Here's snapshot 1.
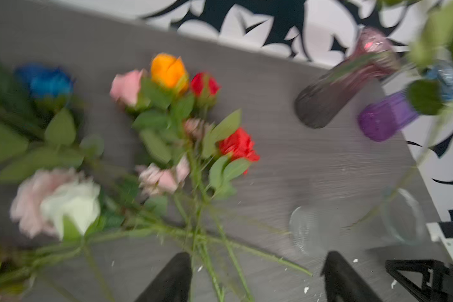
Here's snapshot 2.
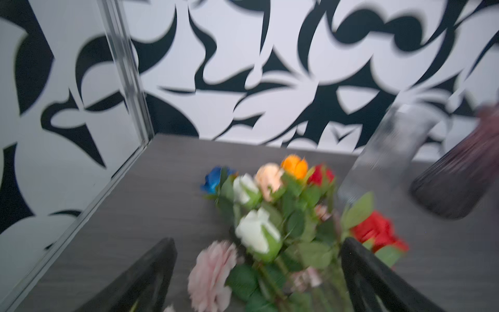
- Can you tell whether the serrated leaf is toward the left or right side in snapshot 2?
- Right.
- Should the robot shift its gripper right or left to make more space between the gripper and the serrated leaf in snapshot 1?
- Right.
